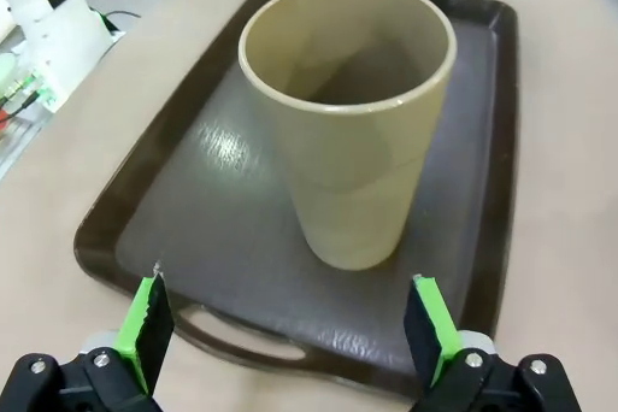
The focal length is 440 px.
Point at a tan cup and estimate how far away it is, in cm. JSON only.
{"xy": [347, 58], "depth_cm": 22.5}
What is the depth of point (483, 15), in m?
0.413
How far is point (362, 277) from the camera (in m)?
0.272
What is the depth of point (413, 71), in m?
0.206
